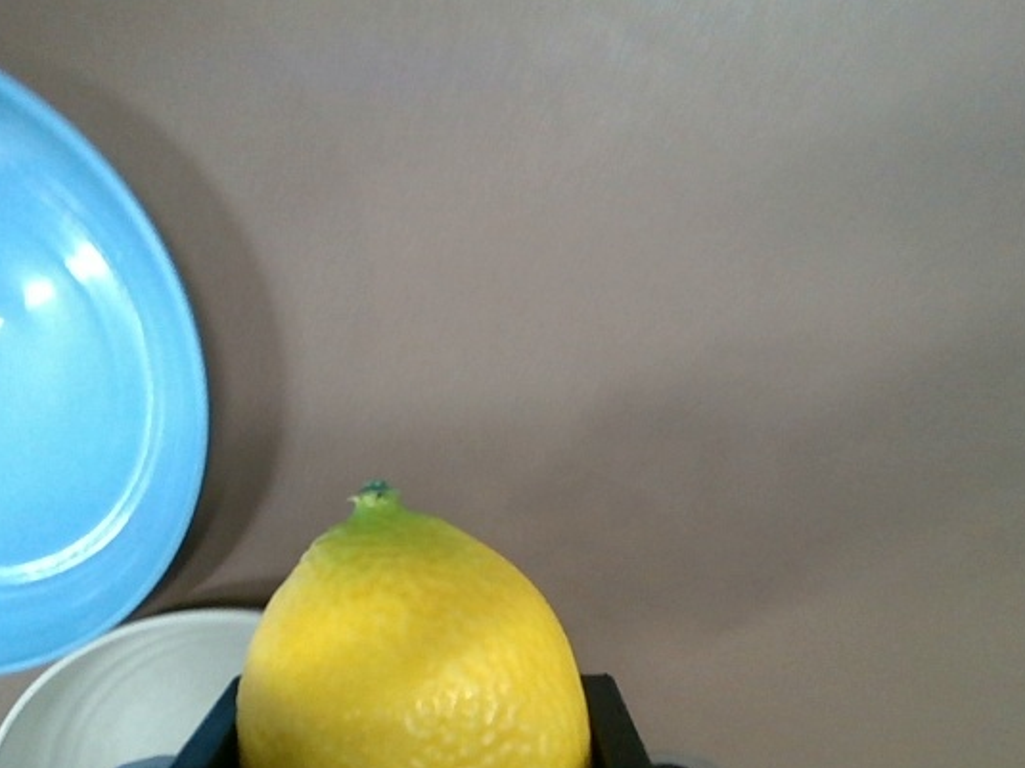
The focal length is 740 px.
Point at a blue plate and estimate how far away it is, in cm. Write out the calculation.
Position in the image: (33, 406)
Opposite edges: (32, 96), (32, 663)
Size in the image = 663 - 96 = 567 px
Real size: about 18.5 cm
Depth = focal length * real size / size in the image = 740 * 18.5 / 567 = 24.1 cm
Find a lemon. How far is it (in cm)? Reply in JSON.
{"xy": [412, 722], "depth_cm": 11.9}
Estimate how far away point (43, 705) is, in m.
0.267
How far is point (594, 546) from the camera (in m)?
0.247
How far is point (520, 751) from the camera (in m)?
0.121
